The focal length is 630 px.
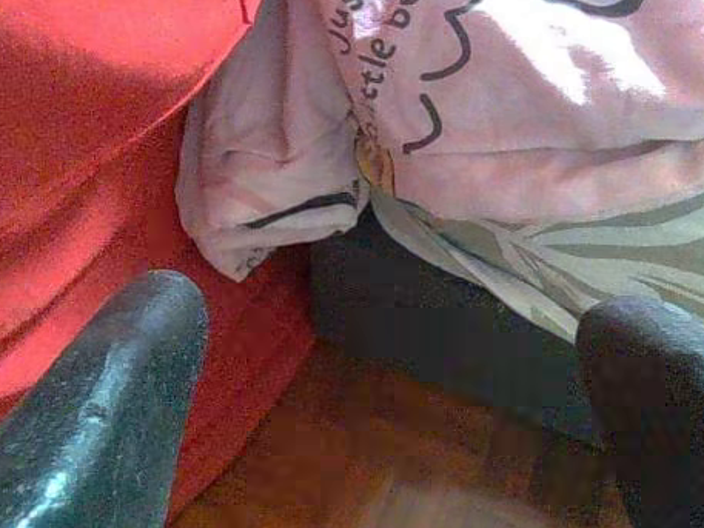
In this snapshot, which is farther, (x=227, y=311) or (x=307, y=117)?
(x=227, y=311)

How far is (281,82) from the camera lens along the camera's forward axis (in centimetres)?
40.1

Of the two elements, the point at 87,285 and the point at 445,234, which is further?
the point at 445,234

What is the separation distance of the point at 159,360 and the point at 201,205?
1.194 ft

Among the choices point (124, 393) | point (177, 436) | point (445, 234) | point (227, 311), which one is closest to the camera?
point (124, 393)

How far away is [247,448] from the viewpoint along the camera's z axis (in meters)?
0.613

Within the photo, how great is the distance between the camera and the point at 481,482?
610 millimetres

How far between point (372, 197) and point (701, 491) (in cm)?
38.4

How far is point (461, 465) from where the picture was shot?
2.025ft

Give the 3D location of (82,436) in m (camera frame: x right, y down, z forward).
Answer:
(-0.027, 0.017, 0.061)

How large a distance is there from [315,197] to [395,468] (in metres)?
0.319

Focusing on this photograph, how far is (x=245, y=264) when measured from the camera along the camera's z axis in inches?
19.11

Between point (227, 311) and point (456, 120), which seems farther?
point (227, 311)

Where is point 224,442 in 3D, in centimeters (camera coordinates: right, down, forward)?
(-12.1, 16.8, 57.6)

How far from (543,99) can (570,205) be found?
55 millimetres

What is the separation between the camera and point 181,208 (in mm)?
438

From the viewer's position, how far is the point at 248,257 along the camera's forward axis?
0.483 metres

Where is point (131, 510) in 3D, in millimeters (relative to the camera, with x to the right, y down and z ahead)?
(-25, 28, 68)

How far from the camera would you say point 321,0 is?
353mm

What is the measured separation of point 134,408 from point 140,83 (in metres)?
0.234

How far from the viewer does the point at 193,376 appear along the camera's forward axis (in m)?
0.095

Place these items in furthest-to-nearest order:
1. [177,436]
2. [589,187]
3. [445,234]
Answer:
[445,234]
[589,187]
[177,436]

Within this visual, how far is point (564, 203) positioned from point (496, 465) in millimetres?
387
